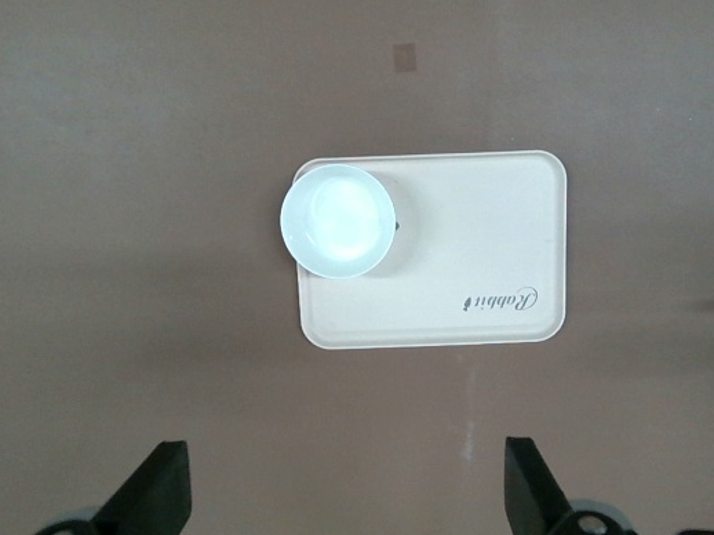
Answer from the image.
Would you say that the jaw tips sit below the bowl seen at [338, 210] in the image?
Yes.
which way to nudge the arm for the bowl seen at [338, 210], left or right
Pretty sure it's left.
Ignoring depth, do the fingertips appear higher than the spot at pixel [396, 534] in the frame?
Yes.
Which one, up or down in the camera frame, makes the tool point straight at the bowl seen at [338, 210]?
Head up to aim at the bowl seen at [338, 210].
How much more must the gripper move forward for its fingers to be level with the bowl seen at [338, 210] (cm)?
Approximately 42.8 cm.
